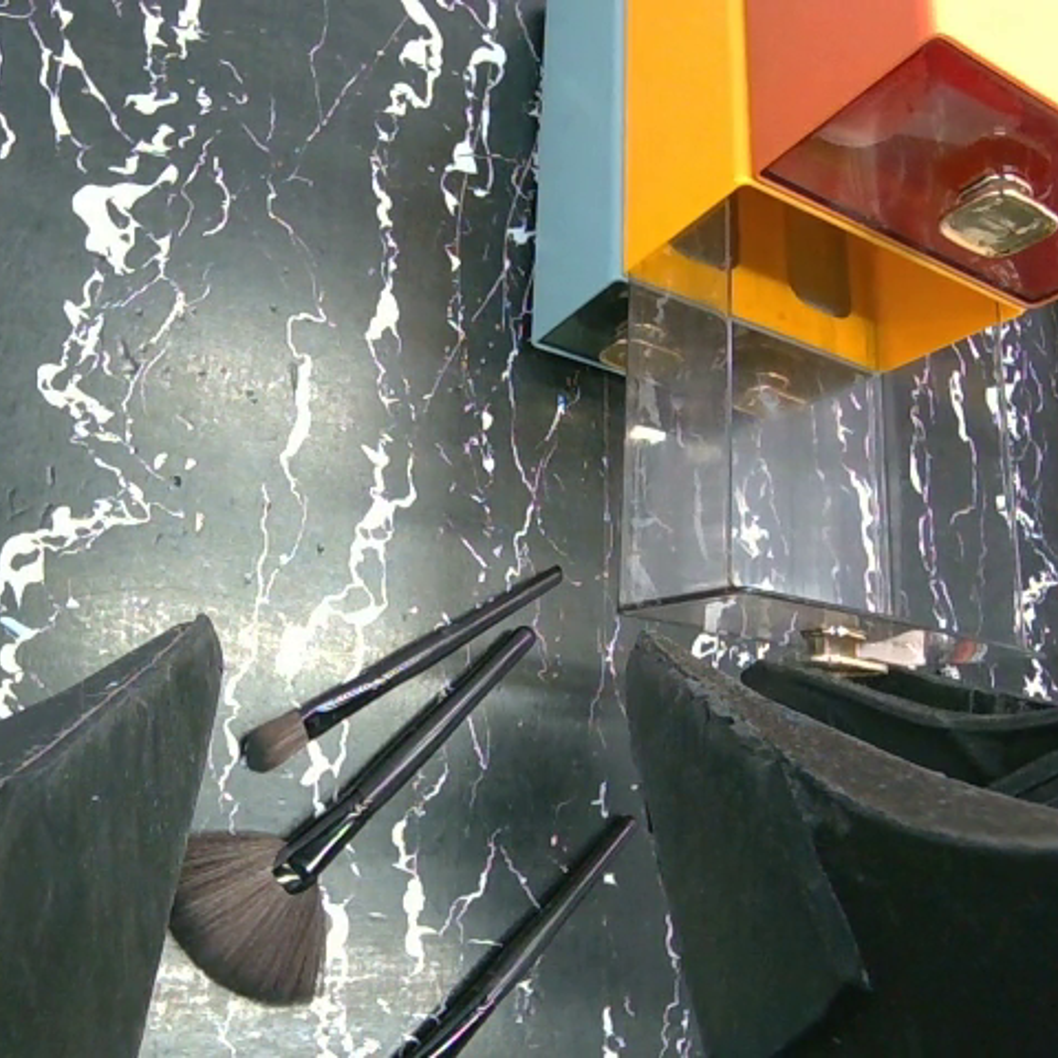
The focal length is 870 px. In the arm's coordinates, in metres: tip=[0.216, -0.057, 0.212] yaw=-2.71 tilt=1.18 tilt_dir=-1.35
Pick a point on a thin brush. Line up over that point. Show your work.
Thin brush: at (283, 737)
Spot straight below the gripper: (183, 708)
Offset right in the picture ≈ 0.037 m
Offset up in the picture ≈ -0.009 m
Picture right, in the arm's axes = (cos(yaw), sin(yaw)) = (cos(-2.71), sin(-2.71)) = (-0.908, -0.418)
Picture up, in the arm's axes = (-sin(yaw), cos(yaw)) = (0.418, -0.908)
Move = offset right × picture right + offset up × picture up = 0.037 × (-0.908, -0.418) + (-0.009) × (0.418, -0.908) = (-0.037, -0.007) m
Goal = tip + move = (0.216, -0.057) + (-0.037, -0.007) = (0.179, -0.064) m
Length of the move = √((-0.037)² + (-0.007)²) = 0.038 m
Lined up before moving (within 0.02 m)? 0.038 ≥ 0.02, so no
